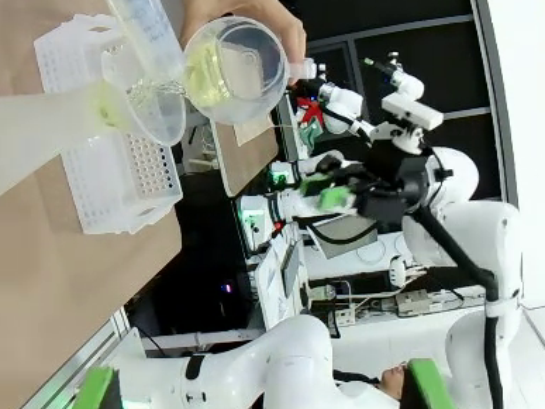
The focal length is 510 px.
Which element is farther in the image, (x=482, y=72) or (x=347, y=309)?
(x=347, y=309)

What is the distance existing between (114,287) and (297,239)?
2.022m

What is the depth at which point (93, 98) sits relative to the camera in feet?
1.389

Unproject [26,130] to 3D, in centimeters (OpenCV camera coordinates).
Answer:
(-21.9, -6.8, 41.7)

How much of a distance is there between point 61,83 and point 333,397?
1.907ft

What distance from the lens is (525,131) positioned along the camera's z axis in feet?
13.608

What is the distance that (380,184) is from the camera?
0.604m

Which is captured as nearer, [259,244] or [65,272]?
[65,272]

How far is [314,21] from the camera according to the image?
457.1 centimetres

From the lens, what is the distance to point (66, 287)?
584mm

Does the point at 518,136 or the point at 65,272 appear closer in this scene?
the point at 65,272

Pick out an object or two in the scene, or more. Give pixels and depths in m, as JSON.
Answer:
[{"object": "flask", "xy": [14, 141], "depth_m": 0.418}]

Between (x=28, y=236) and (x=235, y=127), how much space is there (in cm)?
154.6

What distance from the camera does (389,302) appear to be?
491.5 cm

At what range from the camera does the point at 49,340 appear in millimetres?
530

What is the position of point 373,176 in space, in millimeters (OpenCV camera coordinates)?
(124, -34, 614)

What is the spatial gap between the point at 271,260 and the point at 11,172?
5.447ft

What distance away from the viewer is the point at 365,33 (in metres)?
4.524
